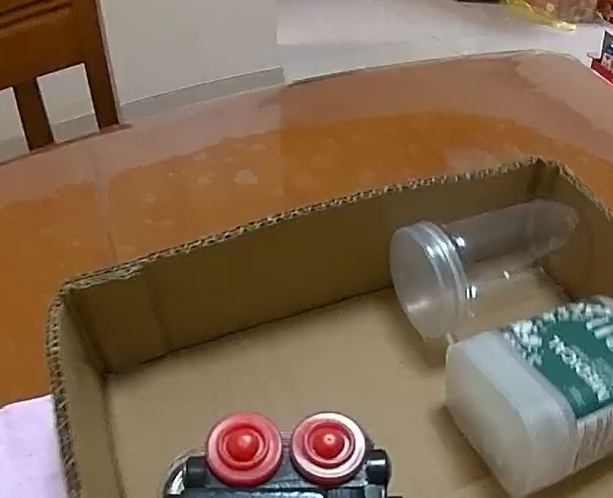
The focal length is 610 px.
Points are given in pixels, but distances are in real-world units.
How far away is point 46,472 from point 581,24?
326.7cm

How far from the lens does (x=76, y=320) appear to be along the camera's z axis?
0.241 meters

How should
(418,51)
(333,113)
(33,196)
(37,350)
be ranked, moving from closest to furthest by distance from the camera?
(37,350) < (33,196) < (333,113) < (418,51)

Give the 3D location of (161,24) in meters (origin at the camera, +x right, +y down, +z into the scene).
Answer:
(-0.455, -0.743, 1.851)

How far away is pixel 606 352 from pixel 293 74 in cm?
212.7

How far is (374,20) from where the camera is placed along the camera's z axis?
268.9 cm

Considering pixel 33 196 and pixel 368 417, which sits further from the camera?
pixel 33 196

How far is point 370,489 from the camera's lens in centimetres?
13.1

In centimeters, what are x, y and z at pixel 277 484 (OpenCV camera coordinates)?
(-0.6, 5.3, 13.0)

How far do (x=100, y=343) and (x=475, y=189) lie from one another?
18.9cm

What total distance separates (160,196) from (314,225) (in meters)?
0.164

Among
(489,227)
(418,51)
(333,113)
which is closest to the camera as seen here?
(489,227)

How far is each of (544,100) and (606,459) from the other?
0.365 metres

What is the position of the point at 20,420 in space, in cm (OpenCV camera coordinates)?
(-13.9, 7.9, 26.3)

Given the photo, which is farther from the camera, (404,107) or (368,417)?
(404,107)

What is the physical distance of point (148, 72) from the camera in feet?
6.364

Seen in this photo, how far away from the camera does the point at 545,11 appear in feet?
9.144

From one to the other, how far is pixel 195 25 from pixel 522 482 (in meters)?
1.942

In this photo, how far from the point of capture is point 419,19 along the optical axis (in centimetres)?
272.5

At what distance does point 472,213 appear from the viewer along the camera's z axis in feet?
0.963

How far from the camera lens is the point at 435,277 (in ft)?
0.828

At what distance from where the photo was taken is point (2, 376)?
0.286 m
